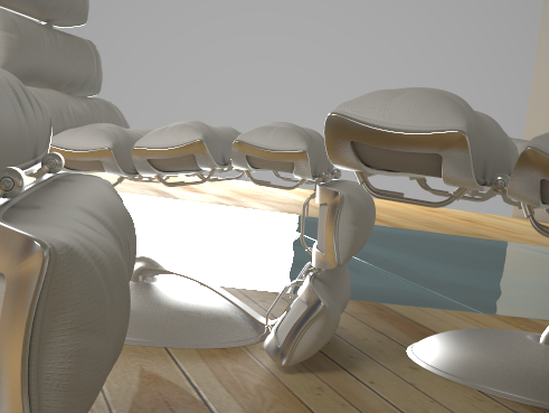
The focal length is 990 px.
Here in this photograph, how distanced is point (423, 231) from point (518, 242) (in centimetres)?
61

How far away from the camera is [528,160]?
80cm

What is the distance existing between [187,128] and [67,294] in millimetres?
1107

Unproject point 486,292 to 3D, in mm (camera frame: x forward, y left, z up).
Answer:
(3021, -639, -257)

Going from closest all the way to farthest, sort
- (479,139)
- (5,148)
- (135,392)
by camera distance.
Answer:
(5,148), (479,139), (135,392)

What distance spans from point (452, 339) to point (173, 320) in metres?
0.54

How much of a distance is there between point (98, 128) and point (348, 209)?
0.44m

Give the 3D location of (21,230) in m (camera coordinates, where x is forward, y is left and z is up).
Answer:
(0.53, 0.13, -0.01)

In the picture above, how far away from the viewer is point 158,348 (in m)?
1.64

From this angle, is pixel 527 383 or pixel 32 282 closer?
pixel 32 282

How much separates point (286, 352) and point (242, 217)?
2.76 metres

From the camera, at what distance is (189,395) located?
1388mm

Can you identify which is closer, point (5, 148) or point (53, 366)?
point (53, 366)

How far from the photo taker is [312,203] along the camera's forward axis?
613 centimetres

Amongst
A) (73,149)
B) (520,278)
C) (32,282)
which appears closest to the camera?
(32,282)

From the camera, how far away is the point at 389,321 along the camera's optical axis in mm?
2241

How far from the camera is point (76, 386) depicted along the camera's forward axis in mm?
535

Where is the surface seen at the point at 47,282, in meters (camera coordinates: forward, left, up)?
(0.51, 0.12, -0.04)

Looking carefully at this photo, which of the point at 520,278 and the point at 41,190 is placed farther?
the point at 520,278

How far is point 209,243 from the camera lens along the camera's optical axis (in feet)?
10.5

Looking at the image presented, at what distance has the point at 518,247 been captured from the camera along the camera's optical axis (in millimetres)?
5010

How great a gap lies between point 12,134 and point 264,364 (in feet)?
3.14

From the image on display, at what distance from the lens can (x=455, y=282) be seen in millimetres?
3153
